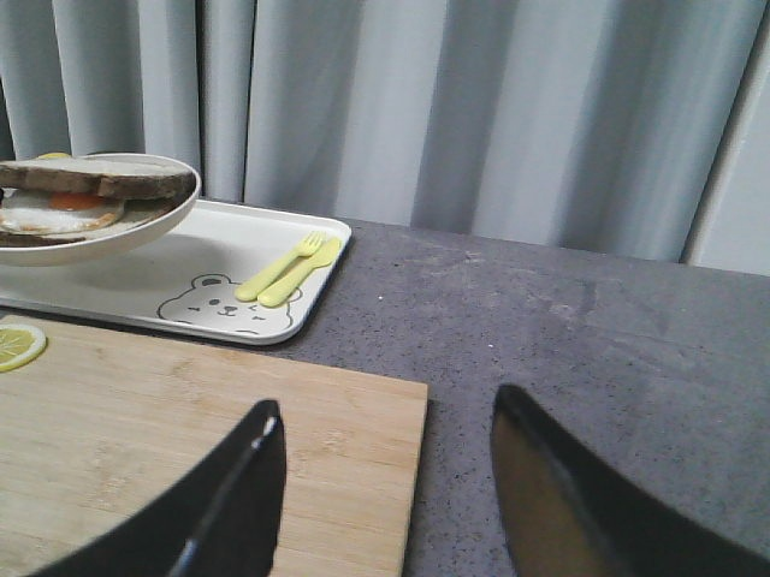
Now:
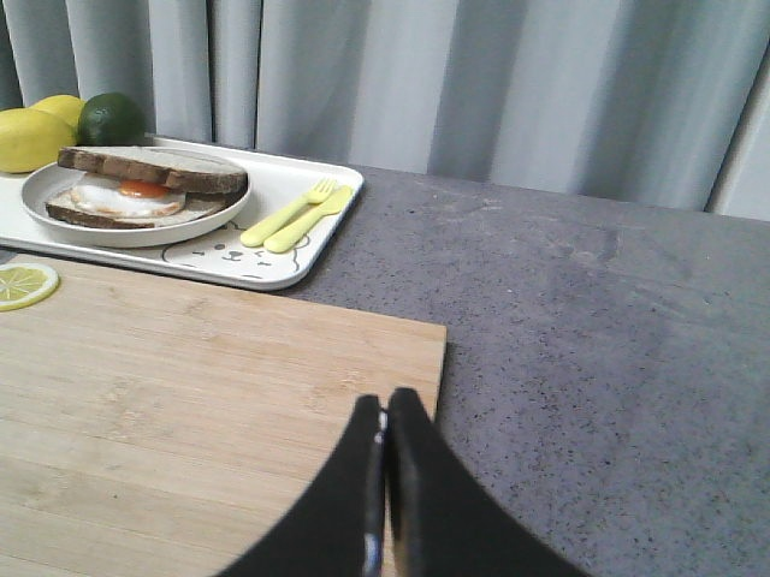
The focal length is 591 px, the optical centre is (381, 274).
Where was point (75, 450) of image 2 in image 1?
[58, 519]
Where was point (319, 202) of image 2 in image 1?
[309, 255]
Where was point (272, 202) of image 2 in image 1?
[265, 256]
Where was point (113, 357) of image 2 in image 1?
[98, 421]
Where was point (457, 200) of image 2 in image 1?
[440, 252]
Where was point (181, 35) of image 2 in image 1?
[172, 94]
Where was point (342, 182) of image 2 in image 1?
[331, 234]
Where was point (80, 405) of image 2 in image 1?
[64, 472]
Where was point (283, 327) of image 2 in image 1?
[267, 387]
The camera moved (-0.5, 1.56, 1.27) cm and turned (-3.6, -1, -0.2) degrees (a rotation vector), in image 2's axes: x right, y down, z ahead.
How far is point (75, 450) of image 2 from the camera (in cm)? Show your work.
In image 1: (58, 519)
Lens distortion: small
Without the rotation = (58, 519) rotated by (3.6, 1, 0.2) degrees = (78, 473)
Shift in y = 473 - 450 = 23 px
Pixels from centre = 473 - 274 = 199 px
Depth = (focal length × move down - pixels from centre × move ahead) / shift = (591 × 1.56 - 199 × 1.27) / 23 = (921.96 - 252.73) / 23 = 669.23 / 23 = 29.1 cm
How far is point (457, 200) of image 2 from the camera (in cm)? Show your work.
In image 1: (440, 252)
Lens distortion: small
Without the rotation = (440, 252) rotated by (3.6, 1, 0.2) degrees = (451, 215)
Shift in y = 215 - 200 = 15 px
Pixels from centre = 215 - 274 = -59 px
Depth = (focal length × move down - pixels from centre × move ahead) / shift = (591 × 1.56 - (-59) × 1.27) / 15 = (921.96 - (-74.93)) / 15 = 996.89 / 15 = 66.5 cm
